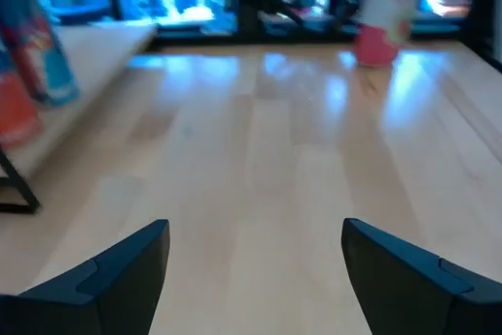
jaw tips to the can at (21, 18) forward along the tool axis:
20.2 cm
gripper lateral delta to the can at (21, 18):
18.4 cm to the left
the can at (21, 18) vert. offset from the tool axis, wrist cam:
9.3 cm up
